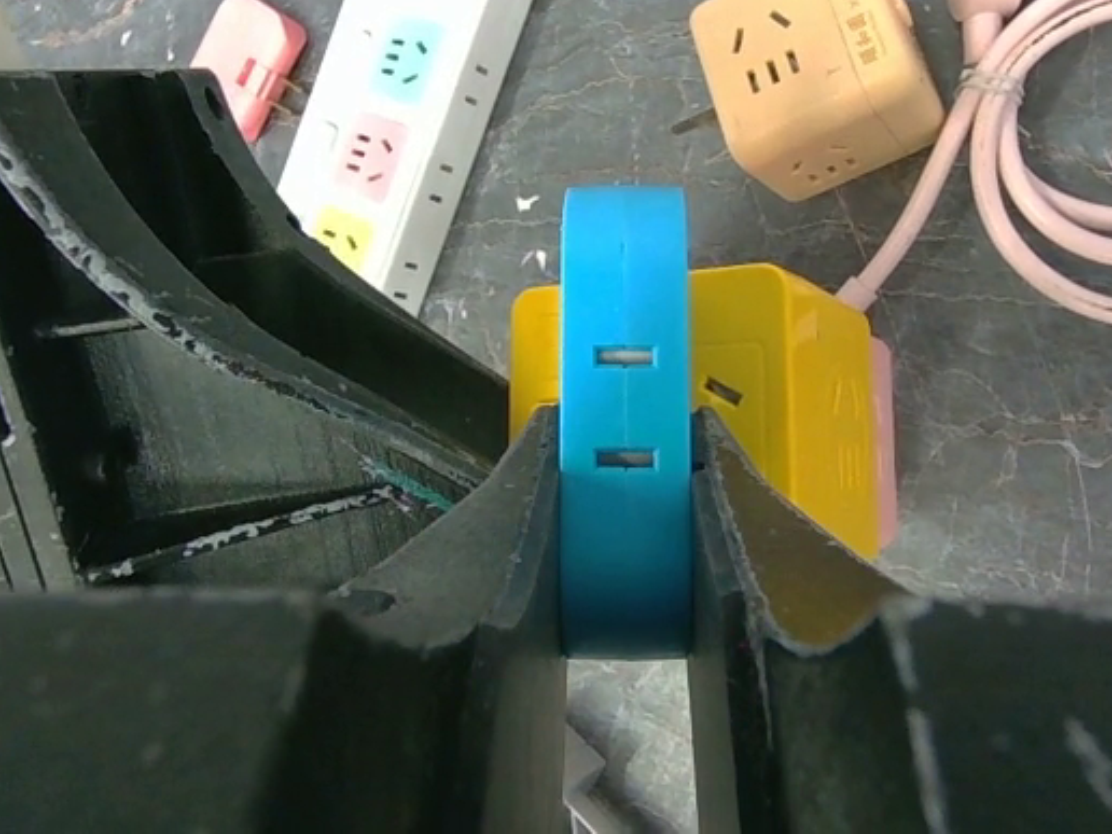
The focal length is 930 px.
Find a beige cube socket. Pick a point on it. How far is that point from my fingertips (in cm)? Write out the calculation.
Where the fingertips would meet: at (629, 425), depth ≈ 15.0 cm
Beige cube socket: at (824, 95), depth ≈ 26.0 cm
Ahead = object depth - fingertip depth = 26.0 - 15.0 = 11.0 cm
Right of the fingertips ≈ 5.3 cm
Down from the fingertips ≈ -7.9 cm
Distance = √(ahead² + right² + down²) = √(11.0² + 5.3² + (-7.9)²) = 14.5 cm
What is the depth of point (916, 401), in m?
0.292
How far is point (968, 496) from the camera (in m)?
0.281
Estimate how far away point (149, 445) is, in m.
0.154
